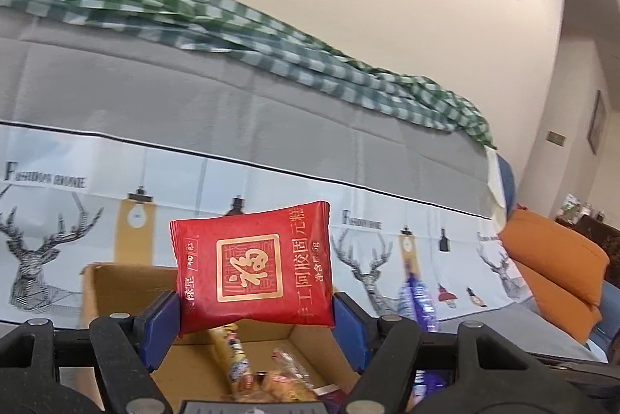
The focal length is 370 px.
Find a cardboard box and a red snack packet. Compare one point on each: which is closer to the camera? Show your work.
Cardboard box: pixel (191, 374), depth ≈ 36.7 cm
Red snack packet: pixel (261, 267), depth ≈ 14.8 cm
Comparison: 14.8 < 36.7
Closer: red snack packet
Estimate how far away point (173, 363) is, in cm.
37.3
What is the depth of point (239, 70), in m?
0.616
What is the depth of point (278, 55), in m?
0.639
